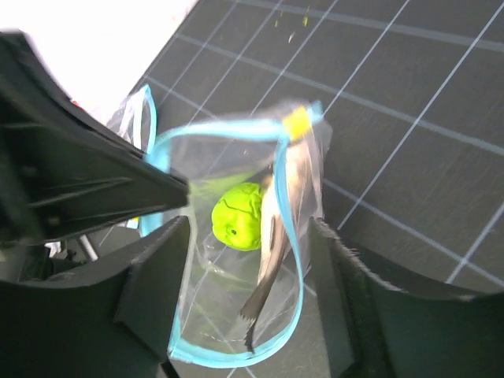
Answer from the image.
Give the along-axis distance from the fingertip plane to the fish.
32 mm.
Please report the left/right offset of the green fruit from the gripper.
Left: 12 mm.
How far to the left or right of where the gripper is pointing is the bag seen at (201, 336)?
Left: 57 mm.
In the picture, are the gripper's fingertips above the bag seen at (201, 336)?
Yes.
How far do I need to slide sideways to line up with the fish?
Right: 19 mm.
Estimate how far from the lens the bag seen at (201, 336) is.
358 mm.
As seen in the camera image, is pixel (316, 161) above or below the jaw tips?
Above.
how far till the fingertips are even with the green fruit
83 mm.
